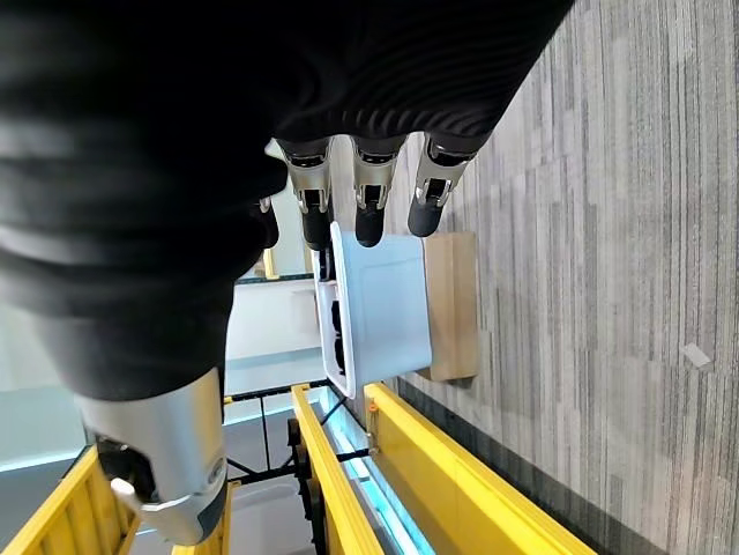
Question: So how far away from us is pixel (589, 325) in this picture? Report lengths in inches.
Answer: 28.5

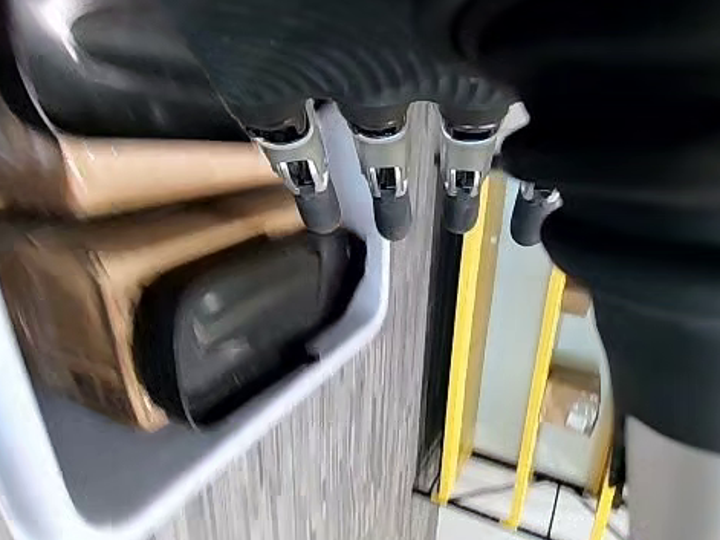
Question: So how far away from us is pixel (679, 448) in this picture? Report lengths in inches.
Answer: 2.4

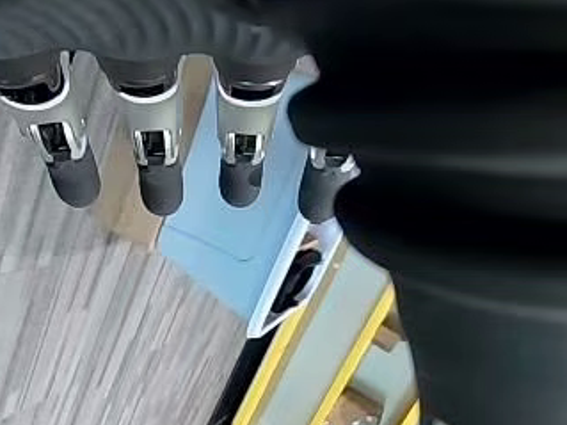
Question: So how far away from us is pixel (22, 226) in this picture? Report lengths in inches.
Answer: 35.4

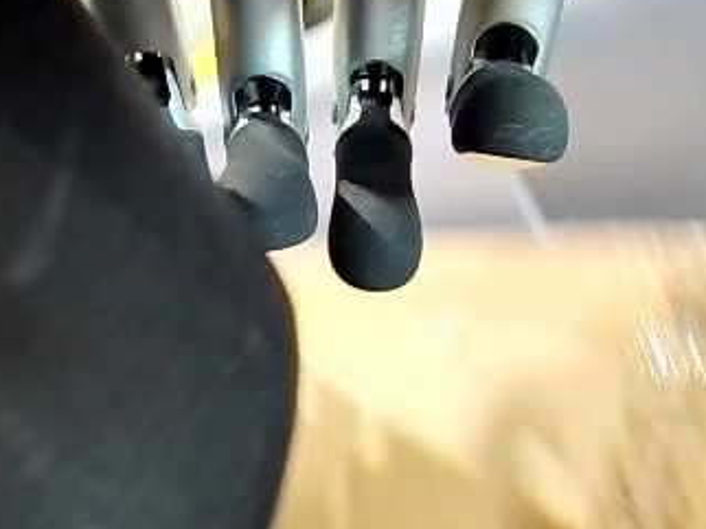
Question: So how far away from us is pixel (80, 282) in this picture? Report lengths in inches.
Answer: 2.5

